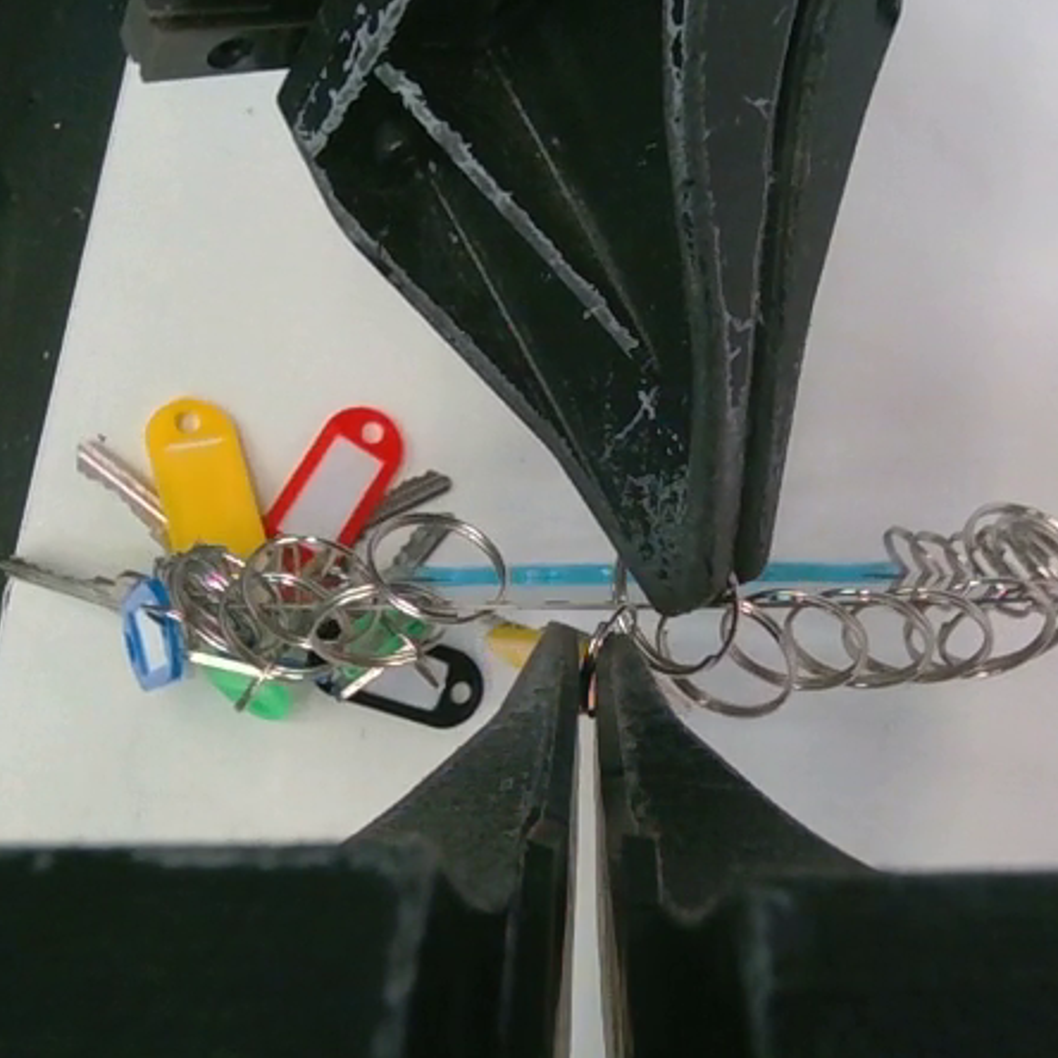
Which half of the picture (left or right) would you mask so that the yellow tag located at column 191, row 437 stays visible? Answer: right
For someone behind the camera facing the same way, is the yellow tag located at column 191, row 437 on their right-hand side? Answer: no
